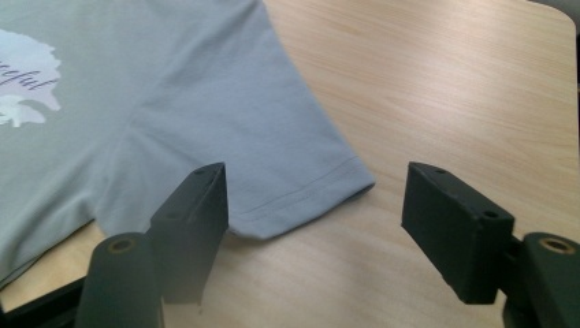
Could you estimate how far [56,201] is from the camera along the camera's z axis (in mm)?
141

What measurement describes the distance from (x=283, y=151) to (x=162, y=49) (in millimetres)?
119

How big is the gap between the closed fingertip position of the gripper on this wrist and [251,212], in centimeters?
4.7

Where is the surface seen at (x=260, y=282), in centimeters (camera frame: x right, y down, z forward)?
(-1.3, 5.2, 12.9)

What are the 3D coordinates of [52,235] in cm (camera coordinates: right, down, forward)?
(-10.9, 3.3, 13.5)

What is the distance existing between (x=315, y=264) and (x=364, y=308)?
1.06 inches

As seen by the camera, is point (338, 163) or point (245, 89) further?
point (245, 89)

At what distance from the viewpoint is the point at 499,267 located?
0.069 meters

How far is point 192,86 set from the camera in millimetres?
192

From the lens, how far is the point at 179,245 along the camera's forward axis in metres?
0.068

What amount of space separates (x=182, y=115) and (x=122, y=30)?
0.321 ft

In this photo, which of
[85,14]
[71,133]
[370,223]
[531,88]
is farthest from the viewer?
[85,14]

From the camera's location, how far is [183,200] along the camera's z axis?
0.252 feet

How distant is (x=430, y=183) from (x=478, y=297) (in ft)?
0.100

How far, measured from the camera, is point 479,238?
6.7 centimetres

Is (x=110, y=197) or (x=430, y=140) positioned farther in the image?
(x=430, y=140)

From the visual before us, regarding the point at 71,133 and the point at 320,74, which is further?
the point at 320,74

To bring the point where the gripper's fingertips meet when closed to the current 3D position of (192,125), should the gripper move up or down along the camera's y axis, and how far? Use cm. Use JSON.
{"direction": "up", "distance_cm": 2.9}

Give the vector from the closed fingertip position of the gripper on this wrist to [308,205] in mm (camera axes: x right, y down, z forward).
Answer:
(1, 15, 37)

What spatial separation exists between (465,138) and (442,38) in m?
0.095

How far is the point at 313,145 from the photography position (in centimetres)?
16.9

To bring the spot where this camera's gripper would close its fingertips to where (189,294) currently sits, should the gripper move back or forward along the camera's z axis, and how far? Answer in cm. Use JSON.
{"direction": "back", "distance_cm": 4.1}

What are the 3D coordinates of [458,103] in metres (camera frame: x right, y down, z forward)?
(0.108, -0.038, 0.188)

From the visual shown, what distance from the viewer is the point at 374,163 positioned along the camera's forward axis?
163 millimetres

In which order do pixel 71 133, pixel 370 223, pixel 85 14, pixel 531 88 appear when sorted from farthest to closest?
pixel 85 14
pixel 531 88
pixel 71 133
pixel 370 223

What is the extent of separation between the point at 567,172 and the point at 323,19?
0.187 metres

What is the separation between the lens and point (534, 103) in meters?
0.190
